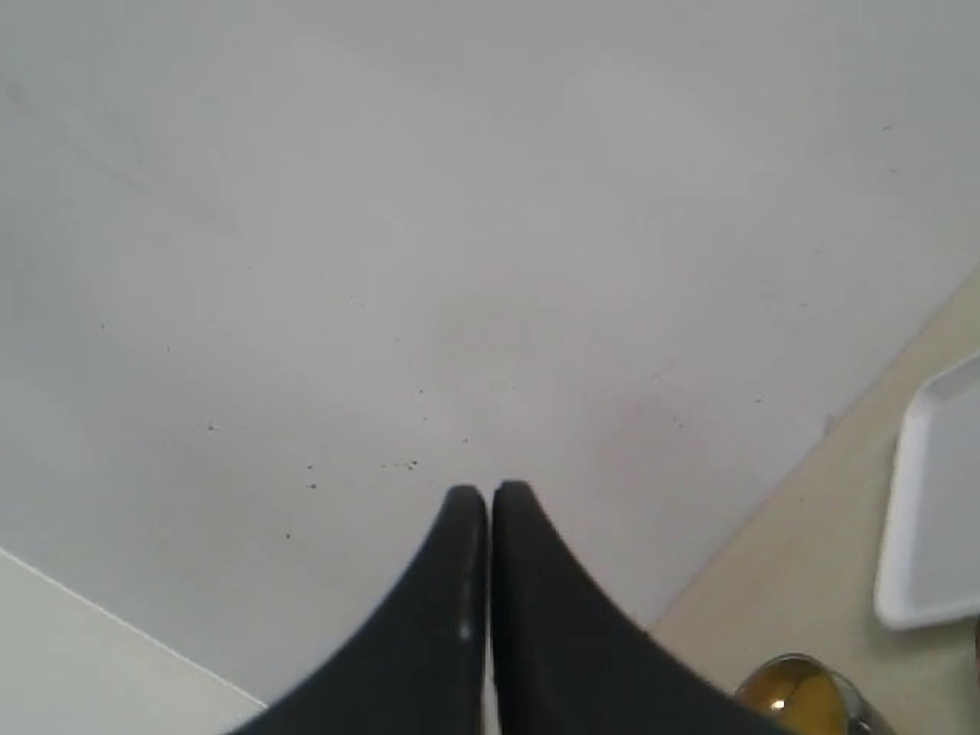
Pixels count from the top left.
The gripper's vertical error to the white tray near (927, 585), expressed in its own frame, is twenty-two centimetres down.
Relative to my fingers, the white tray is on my right.
